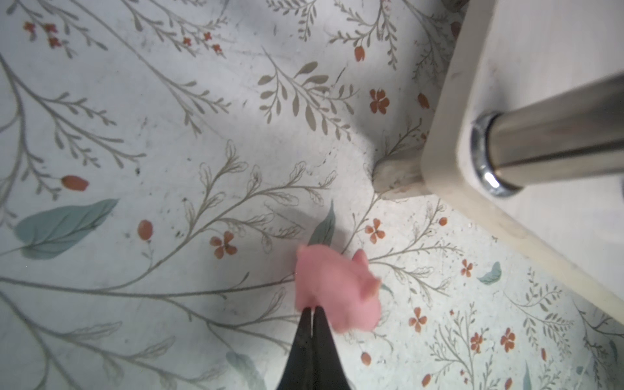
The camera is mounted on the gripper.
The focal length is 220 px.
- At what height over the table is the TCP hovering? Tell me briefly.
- The tool tip's height over the table is 0.9 inches.
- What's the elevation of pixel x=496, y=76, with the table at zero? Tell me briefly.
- Pixel x=496, y=76 is 2.5 inches above the table.
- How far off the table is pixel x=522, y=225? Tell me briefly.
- Measured up from the table, pixel x=522, y=225 is at 2.5 inches.
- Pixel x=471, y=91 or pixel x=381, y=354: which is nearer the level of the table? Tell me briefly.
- The one that's lower is pixel x=381, y=354.
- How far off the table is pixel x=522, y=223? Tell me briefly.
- Pixel x=522, y=223 is 2.5 inches above the table.
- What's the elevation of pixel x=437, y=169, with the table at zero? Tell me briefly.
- Pixel x=437, y=169 is 2.2 inches above the table.
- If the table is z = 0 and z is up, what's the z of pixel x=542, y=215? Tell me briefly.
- Measured up from the table, pixel x=542, y=215 is at 2.5 inches.
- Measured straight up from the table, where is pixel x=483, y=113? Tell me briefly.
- Measured up from the table, pixel x=483, y=113 is at 2.5 inches.
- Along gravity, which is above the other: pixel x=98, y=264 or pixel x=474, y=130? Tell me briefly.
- Of pixel x=98, y=264 and pixel x=474, y=130, pixel x=474, y=130 is higher.
